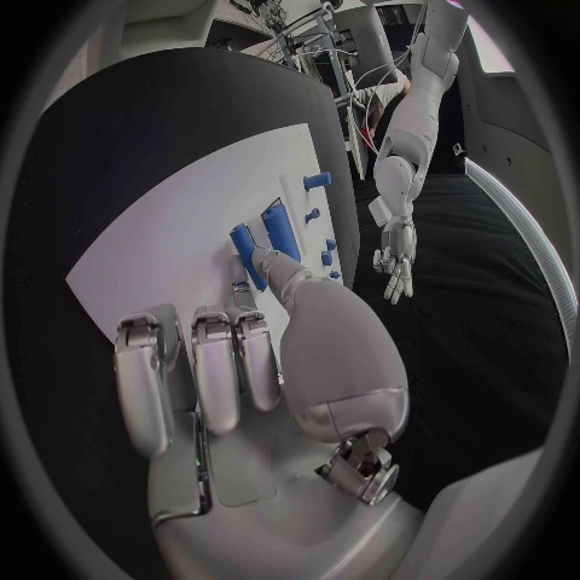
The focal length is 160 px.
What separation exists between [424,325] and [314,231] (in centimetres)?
76.8

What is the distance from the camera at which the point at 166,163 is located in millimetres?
91

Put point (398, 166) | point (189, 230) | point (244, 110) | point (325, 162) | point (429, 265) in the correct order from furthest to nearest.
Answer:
point (429, 265), point (325, 162), point (398, 166), point (244, 110), point (189, 230)

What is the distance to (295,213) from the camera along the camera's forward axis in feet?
0.758

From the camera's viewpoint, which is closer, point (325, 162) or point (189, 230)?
point (189, 230)

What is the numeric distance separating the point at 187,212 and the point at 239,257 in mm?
56

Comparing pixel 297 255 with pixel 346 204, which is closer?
pixel 297 255

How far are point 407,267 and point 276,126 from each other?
34.6 centimetres

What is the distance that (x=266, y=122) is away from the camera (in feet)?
0.581

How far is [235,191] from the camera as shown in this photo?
0.146 metres

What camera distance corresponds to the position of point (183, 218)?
10.8 cm

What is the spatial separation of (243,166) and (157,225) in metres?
0.103

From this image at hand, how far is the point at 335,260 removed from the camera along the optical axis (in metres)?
0.407

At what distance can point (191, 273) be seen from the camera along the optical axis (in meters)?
0.116

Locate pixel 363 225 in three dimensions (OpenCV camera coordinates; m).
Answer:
(0.768, -0.510, 1.462)

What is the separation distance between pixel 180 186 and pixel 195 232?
33 mm

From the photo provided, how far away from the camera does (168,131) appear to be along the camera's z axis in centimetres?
8.7

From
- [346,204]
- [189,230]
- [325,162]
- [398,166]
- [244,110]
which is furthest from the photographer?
[346,204]

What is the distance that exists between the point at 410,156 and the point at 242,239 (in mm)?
368

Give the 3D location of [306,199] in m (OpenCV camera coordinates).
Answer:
(0.035, -0.121, 0.257)

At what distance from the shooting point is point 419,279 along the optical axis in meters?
0.795

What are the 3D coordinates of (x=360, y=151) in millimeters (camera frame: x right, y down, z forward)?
(726, -1071, 1263)

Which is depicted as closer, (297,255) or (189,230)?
(189,230)
